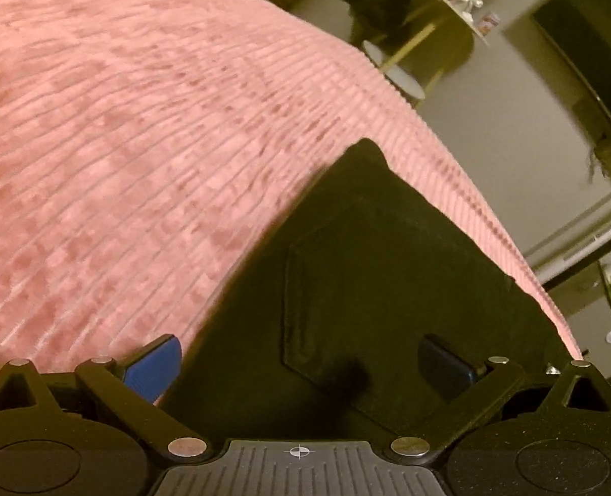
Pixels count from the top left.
Please report the distance between the lens and the spot at column 537, row 178. Use a full sentence.
The range from the camera to the spot at column 537, row 178 is 63.7 inches.
What's the depth to the spot at column 41, row 56? Use a full sentence.
Seen from the camera, the spot at column 41, row 56 lies at a depth of 7.5 inches.
Can you measure the spot at column 598, row 204 to the spot at column 321, row 55? Use a full sentence.
The spot at column 598, row 204 and the spot at column 321, row 55 are 68.4 inches apart.
The spot at column 338, row 119 or the spot at column 598, row 204: which one is nearer the camera? Use a full sentence.
Weighing the spot at column 338, row 119 against the spot at column 598, row 204 for camera distance, the nearer is the spot at column 338, row 119.
If you measured from the camera, how much farther would the spot at column 579, row 138 be than the spot at column 370, row 65? Use a full sentence.
The difference in camera distance, the spot at column 579, row 138 minus the spot at column 370, row 65, is 34.0 inches.
